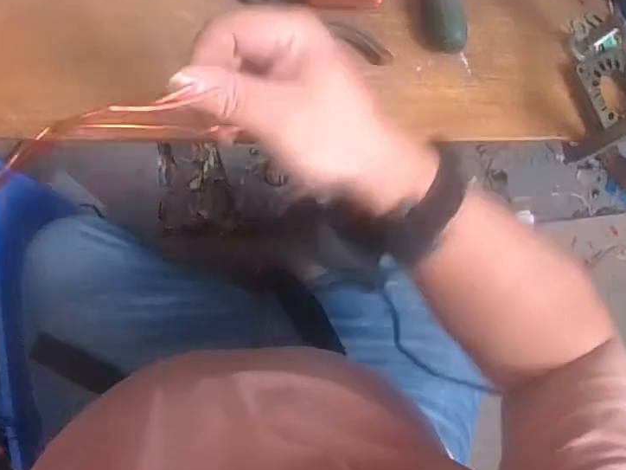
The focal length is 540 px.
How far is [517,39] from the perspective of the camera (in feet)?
1.41

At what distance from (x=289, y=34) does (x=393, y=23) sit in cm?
23.2

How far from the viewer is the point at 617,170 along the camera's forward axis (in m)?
1.16

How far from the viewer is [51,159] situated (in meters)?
1.06

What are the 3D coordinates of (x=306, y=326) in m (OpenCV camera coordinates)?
(-0.004, 0.090, 0.521)

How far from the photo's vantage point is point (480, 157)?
1.17 metres

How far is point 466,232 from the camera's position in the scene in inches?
10.99

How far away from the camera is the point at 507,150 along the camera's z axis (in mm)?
1180

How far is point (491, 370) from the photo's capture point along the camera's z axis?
313 millimetres

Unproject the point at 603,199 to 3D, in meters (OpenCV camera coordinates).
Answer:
(0.710, -0.044, 1.157)

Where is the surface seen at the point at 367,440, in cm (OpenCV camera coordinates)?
(3.7, 12.0, 29.6)

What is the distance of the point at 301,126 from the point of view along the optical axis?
0.756 ft

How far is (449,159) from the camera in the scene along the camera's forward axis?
1145 mm
